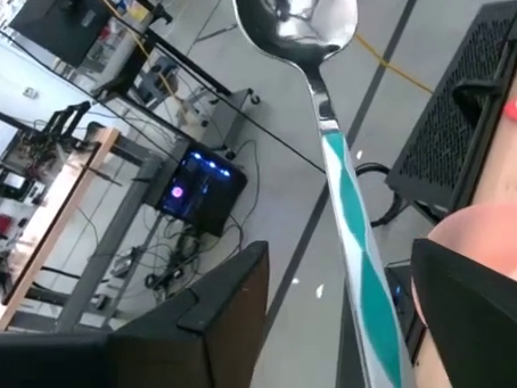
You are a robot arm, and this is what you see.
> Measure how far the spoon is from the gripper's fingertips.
~4.2 inches
